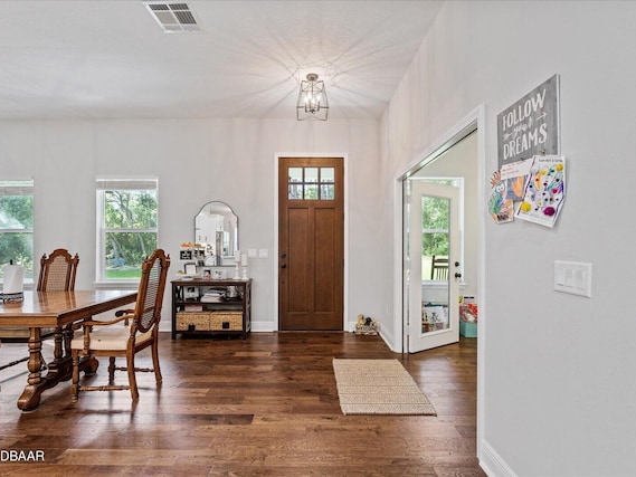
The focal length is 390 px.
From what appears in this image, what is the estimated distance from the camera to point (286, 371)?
360 centimetres

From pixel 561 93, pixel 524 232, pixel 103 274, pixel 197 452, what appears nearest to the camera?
pixel 561 93

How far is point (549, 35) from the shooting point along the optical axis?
152cm

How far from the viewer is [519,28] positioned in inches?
68.4

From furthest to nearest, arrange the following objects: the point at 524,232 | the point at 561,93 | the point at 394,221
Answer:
the point at 394,221, the point at 524,232, the point at 561,93

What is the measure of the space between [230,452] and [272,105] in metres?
3.90

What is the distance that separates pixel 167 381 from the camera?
331 cm

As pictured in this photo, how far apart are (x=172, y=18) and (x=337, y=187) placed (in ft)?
9.66

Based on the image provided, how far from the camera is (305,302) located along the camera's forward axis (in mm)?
5346

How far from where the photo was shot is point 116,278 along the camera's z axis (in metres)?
5.34

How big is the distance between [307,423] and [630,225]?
2123 millimetres

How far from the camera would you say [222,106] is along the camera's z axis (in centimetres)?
490

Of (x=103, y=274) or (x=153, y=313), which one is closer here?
(x=153, y=313)

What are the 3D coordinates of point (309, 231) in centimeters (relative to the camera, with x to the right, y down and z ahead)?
(-13, -9, 536)

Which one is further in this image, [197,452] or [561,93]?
[197,452]

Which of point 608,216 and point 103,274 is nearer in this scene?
point 608,216

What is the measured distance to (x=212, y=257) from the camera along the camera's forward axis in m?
5.28

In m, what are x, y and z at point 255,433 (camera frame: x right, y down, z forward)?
(-0.39, 1.22, 2.41)

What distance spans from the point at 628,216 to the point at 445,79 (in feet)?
6.22

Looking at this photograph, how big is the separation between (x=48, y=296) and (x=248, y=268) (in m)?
2.41

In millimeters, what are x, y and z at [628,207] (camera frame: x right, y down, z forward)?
(903, -91, 1140)

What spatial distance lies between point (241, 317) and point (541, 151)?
13.3 ft

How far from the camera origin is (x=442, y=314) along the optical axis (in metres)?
4.59
